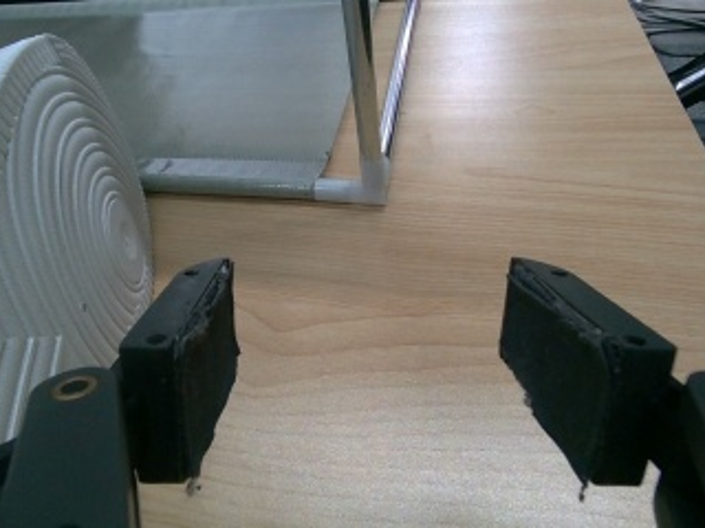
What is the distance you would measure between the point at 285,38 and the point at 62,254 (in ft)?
0.932

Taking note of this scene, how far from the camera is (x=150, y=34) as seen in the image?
1.294 feet

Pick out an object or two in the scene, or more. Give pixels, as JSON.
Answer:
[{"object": "rack", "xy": [346, 133]}]

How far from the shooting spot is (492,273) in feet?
0.681

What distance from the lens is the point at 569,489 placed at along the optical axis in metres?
0.152

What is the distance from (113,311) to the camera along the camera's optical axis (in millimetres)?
171

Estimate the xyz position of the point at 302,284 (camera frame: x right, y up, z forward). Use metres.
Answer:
(-0.022, -0.009, 0.211)

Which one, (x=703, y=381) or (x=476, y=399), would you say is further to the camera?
(x=476, y=399)

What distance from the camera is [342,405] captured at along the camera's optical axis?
0.173 metres

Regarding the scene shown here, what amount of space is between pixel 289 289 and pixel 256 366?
3.9 cm

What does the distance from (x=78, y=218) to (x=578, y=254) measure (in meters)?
0.198

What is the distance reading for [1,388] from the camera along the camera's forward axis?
0.355 feet

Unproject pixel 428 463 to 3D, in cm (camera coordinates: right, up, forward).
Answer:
(2.5, -6.6, 15.9)

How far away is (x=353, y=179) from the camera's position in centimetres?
25.3

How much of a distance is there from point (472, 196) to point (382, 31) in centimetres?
19.2

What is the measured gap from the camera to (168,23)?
1.337 ft

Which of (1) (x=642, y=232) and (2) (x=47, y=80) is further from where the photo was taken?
(1) (x=642, y=232)

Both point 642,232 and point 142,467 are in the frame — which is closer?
point 142,467
